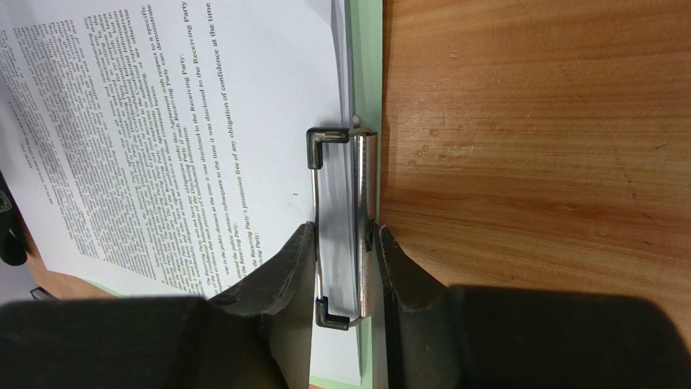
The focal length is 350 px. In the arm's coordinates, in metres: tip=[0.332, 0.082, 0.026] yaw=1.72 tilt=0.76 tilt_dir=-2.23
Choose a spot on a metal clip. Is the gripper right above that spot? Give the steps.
Metal clip: pixel (345, 186)
Spot straight below the gripper: (339, 233)
Gap right in the picture ≈ 0.004 m
Gap up in the picture ≈ 0.023 m
Picture right, in the arm's axes = (cos(yaw), sin(yaw)) = (cos(1.72), sin(1.72)) = (-0.149, 0.989)
Picture up, in the arm's axes = (-sin(yaw), cos(yaw)) = (-0.989, -0.149)
Move = gap right × picture right + gap up × picture up = 0.004 × (-0.149, 0.989) + 0.023 × (-0.989, -0.149) = (-0.023, 0.001) m
Target = tip + move = (0.332, 0.082) + (-0.023, 0.001) = (0.309, 0.083) m
Distance to move = √((-0.023)² + 0.001²) = 0.023 m
Lined up (within 0.02 m)? 0.023 ≥ 0.02, so no
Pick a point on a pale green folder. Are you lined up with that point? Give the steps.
Pale green folder: pixel (366, 64)
Spot straight below the gripper: (339, 233)
Gap right in the picture ≈ 0.007 m
Gap up in the picture ≈ 0.068 m
Picture right, in the arm's axes = (cos(yaw), sin(yaw)) = (cos(1.72), sin(1.72)) = (-0.149, 0.989)
Picture up, in the arm's axes = (-sin(yaw), cos(yaw)) = (-0.989, -0.149)
Move = gap right × picture right + gap up × picture up = 0.007 × (-0.149, 0.989) + 0.068 × (-0.989, -0.149) = (-0.068, -0.003) m
Target = tip + move = (0.332, 0.082) + (-0.068, -0.003) = (0.264, 0.079) m
Distance to move = √((-0.068)² + (-0.003)²) = 0.068 m
Lined up (within 0.02 m)? 0.068 ≥ 0.02, so no
